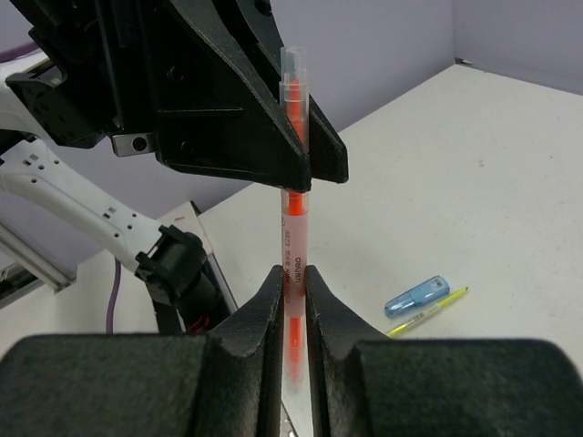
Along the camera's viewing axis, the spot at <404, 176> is 63.1cm out.
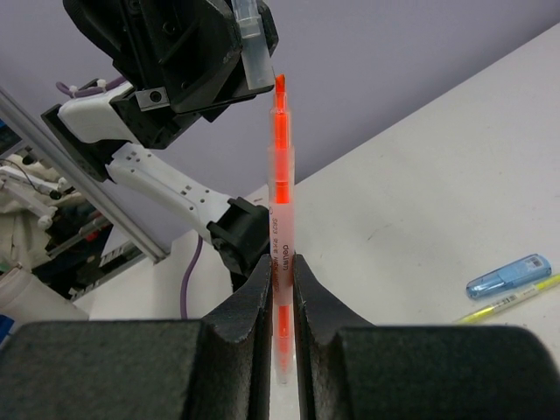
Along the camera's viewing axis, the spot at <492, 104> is 61.5cm out.
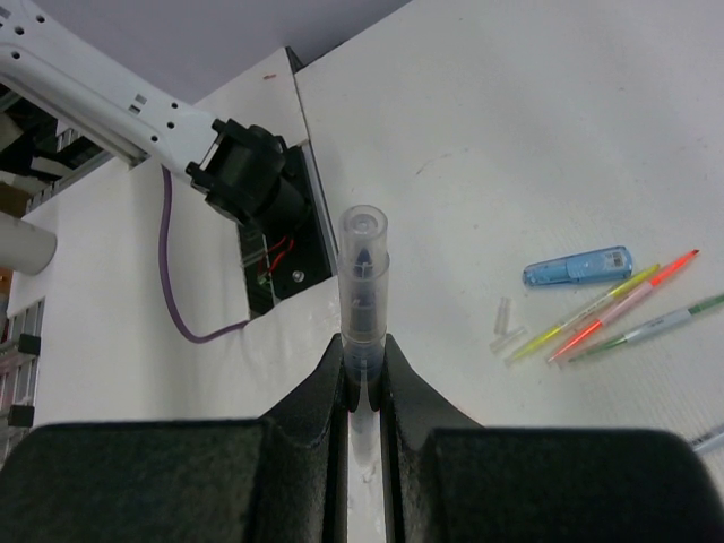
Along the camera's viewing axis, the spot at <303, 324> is 47.6cm out.
